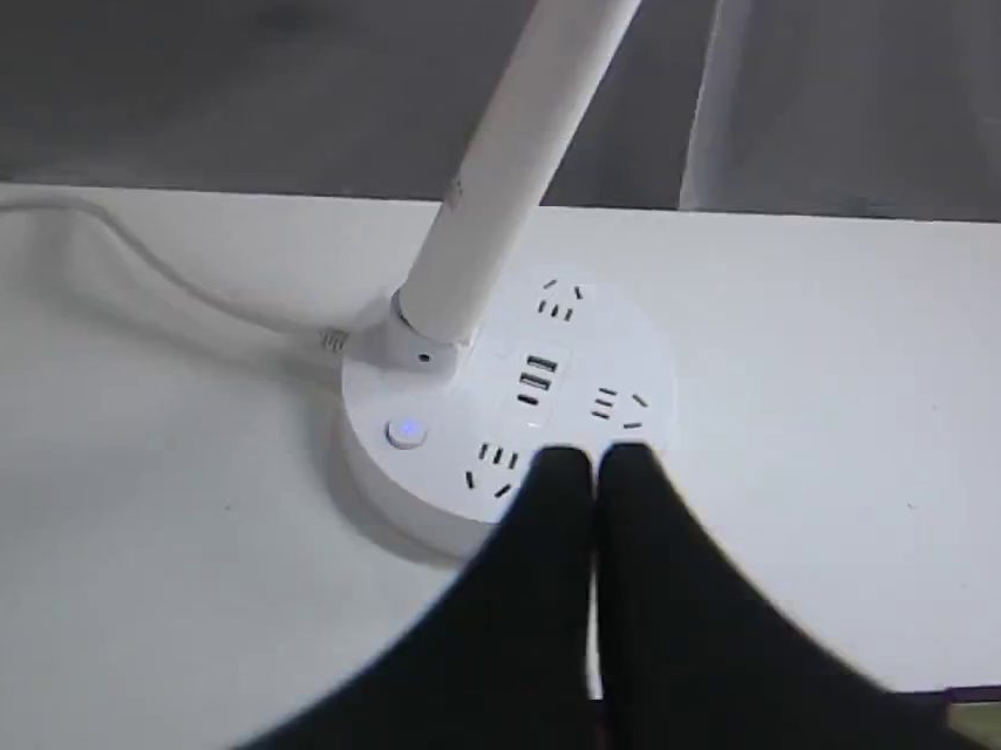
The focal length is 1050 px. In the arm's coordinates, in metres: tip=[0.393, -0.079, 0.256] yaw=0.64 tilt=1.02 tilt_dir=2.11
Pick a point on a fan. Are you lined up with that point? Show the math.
Fan: at (538, 134)
Spot straight below the gripper: below the picture
Gap right in the picture ≈ 0.005 m
Gap up in the picture ≈ 0.172 m
Picture right, in the arm's axes = (cos(yaw), sin(yaw)) = (cos(0.64), sin(0.64)) = (0.802, 0.597)
Picture up, in the arm's axes = (-sin(yaw), cos(yaw)) = (-0.597, 0.802)
Move = gap right × picture right + gap up × picture up = 0.005 × (0.802, 0.597) + 0.172 × (-0.597, 0.802) = (-0.099, 0.141) m
Target = tip + move = (0.393, -0.079) + (-0.099, 0.141) = (0.294, 0.062) m
Distance to move = √((-0.099)² + 0.141²) = 0.172 m
Lined up (within 0.02 m)? 0.172 ≥ 0.02, so no
